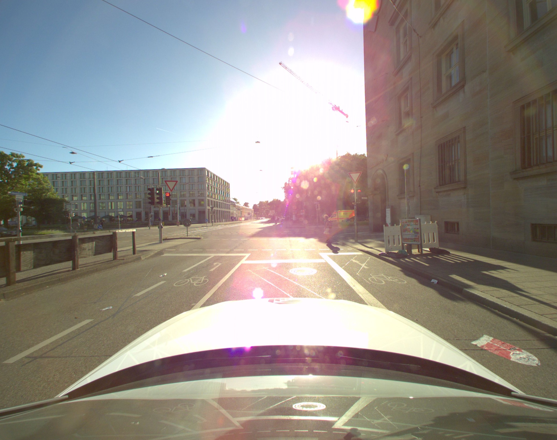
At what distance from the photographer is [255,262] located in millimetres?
7465

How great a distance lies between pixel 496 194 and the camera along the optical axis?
7.28m

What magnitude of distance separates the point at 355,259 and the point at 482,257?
3.62 meters

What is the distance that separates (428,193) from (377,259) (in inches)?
230

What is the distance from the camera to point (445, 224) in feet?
31.9

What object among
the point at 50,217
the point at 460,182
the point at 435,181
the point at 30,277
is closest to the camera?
the point at 30,277

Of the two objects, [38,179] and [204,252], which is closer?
[204,252]

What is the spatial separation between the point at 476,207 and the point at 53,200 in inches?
2464

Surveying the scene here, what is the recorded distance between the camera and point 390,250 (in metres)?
7.67

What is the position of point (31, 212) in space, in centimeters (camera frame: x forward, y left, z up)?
(4057, 4879, 129)

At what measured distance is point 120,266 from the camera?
22.9ft

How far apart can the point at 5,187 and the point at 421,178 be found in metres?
66.3

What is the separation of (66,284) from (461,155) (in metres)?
13.8

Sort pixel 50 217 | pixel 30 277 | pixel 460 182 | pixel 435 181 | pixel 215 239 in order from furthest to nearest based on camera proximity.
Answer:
pixel 50 217 → pixel 215 239 → pixel 435 181 → pixel 460 182 → pixel 30 277

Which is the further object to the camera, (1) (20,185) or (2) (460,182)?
(1) (20,185)

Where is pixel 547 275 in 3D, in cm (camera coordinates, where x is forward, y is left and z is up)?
(437, -557, -118)

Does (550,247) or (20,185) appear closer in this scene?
(550,247)

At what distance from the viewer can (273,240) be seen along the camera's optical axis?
580 inches

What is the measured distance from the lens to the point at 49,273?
5832mm

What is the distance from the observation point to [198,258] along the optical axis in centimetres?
839

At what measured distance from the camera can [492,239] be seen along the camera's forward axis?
24.5ft

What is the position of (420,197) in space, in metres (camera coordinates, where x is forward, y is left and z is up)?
(11.30, -7.48, 1.14)

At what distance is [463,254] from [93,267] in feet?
38.7
